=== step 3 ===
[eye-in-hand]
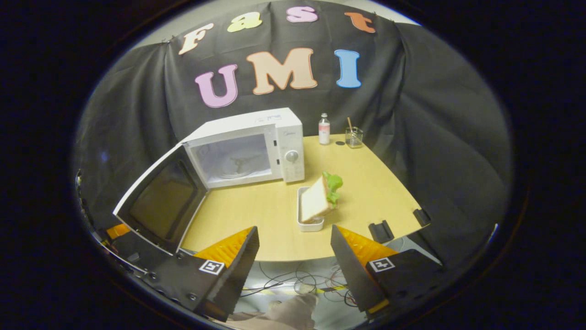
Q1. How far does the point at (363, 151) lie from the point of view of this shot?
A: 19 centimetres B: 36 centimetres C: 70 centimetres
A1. C: 70 centimetres

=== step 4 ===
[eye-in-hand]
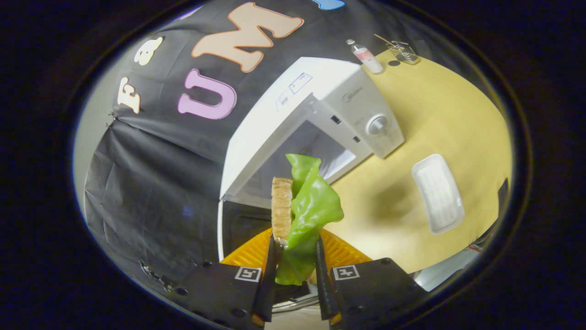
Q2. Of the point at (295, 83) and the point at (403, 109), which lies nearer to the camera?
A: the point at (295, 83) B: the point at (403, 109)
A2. A: the point at (295, 83)

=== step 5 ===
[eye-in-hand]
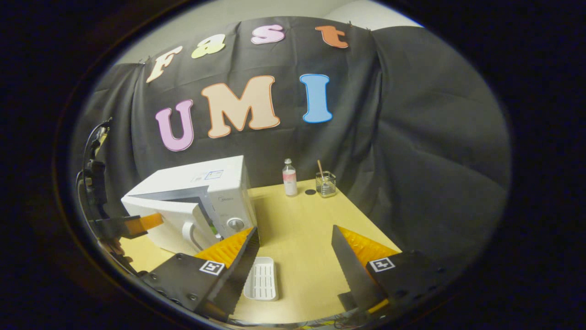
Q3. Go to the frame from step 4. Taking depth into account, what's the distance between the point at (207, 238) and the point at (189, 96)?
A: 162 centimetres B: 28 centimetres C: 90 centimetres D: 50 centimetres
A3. C: 90 centimetres

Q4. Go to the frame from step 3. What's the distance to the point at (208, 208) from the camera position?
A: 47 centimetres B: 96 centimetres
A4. A: 47 centimetres

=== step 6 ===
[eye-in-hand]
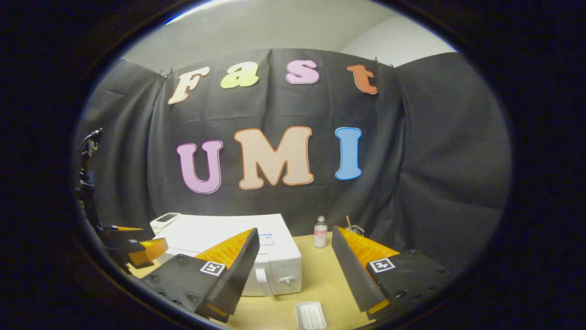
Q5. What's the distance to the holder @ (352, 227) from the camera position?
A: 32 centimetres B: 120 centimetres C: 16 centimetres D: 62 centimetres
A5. D: 62 centimetres

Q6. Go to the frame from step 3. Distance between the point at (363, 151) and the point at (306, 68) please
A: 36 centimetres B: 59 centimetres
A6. B: 59 centimetres

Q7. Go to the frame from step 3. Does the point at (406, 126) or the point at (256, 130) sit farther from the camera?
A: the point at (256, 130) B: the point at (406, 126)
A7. B: the point at (406, 126)

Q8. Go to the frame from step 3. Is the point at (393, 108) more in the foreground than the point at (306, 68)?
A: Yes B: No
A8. B: No

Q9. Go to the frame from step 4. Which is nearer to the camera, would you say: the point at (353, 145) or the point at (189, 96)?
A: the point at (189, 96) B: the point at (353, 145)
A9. B: the point at (353, 145)

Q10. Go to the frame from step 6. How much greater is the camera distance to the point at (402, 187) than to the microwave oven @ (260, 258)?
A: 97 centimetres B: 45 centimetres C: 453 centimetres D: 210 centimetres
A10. B: 45 centimetres

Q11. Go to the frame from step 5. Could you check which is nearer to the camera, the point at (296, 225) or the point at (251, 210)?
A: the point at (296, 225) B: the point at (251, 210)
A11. B: the point at (251, 210)

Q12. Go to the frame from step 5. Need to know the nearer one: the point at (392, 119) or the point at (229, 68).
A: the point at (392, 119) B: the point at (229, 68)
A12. B: the point at (229, 68)

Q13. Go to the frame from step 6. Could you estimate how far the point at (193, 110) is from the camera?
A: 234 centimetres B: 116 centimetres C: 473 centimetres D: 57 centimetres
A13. D: 57 centimetres

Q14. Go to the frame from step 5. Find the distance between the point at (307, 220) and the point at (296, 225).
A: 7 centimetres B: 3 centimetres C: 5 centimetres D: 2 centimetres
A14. C: 5 centimetres

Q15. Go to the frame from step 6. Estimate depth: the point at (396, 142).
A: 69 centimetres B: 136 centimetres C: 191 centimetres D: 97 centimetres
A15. A: 69 centimetres

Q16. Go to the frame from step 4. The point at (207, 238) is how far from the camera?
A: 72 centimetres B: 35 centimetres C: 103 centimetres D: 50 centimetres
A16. A: 72 centimetres

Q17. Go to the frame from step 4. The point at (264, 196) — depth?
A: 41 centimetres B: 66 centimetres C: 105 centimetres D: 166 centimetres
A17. A: 41 centimetres

